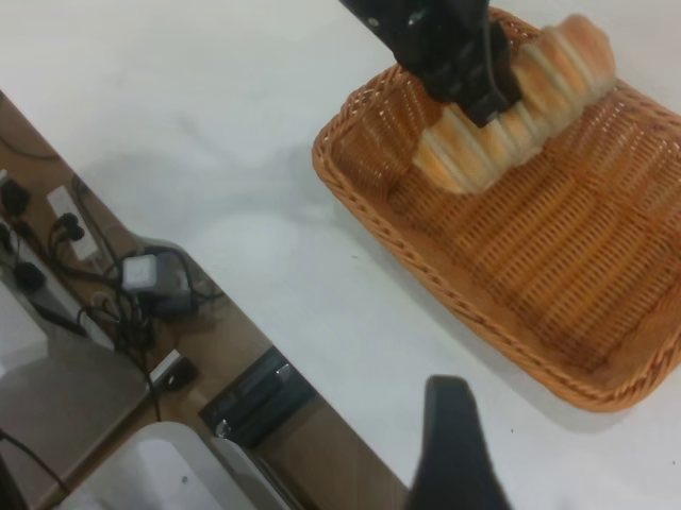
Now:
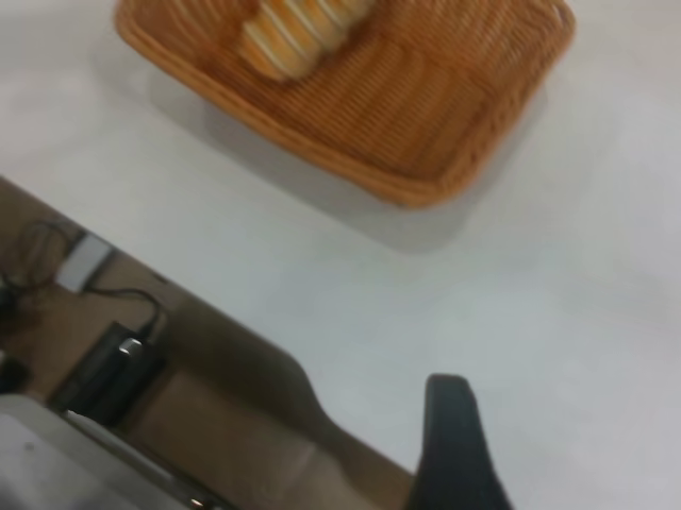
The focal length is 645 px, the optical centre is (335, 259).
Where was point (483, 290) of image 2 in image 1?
[644, 486]
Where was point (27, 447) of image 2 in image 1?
[183, 480]
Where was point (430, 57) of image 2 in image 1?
[628, 212]
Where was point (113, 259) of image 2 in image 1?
hidden
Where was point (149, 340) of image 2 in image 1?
hidden
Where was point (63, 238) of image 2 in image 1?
hidden
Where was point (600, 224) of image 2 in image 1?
out of view
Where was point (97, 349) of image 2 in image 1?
[257, 367]
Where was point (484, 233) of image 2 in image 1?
[657, 420]
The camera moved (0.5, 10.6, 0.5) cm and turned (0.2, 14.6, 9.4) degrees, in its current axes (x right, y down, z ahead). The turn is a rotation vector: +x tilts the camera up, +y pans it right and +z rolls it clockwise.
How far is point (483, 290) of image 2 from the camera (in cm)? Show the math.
Same point in image 1: (644, 486)
Lens distortion: small
With the camera's turn undone = (644, 486) rotated by (-0.2, -14.6, -9.4) degrees = (490, 432)
Disparity in y = 432 - 290 = 142 px
Pixels from centre = 432 - 259 = 173 px
Depth = (focal length * move down - pixels from centre * move ahead) / disparity = (645 * 10.6 - 173 * 0.5) / 142 = (6837 - 86.5) / 142 = 6750.5 / 142 = 47.5 cm
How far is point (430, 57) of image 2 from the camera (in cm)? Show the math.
Same point in image 1: (628, 212)
Lens distortion: small
With the camera's turn undone = (628, 212) rotated by (-0.2, -14.6, -9.4) degrees = (437, 187)
Disparity in y = 187 - 57 = 130 px
Pixels from centre = 187 - 259 = -72 px
Depth = (focal length * move down - pixels from centre * move ahead) / disparity = (645 * 10.6 - (-72) * 0.5) / 130 = (6837 - (-36)) / 130 = 6873 / 130 = 52.9 cm
